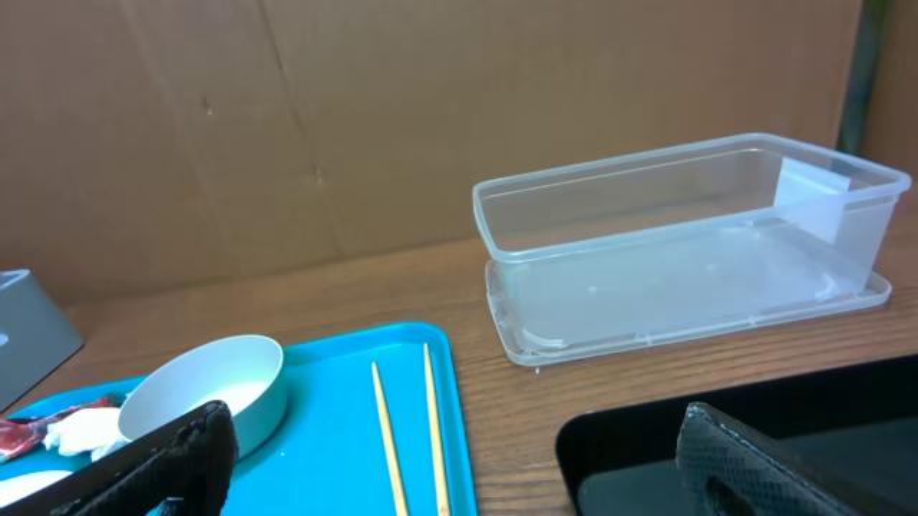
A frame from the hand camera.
Is the gripper going to be short of the black tray seen at (839,413) even after moving 0.1 m in the direction it points? (yes/no)
Yes.

How far does the black tray seen at (839,413) sit to either side of the jaws?
0.23 m right.

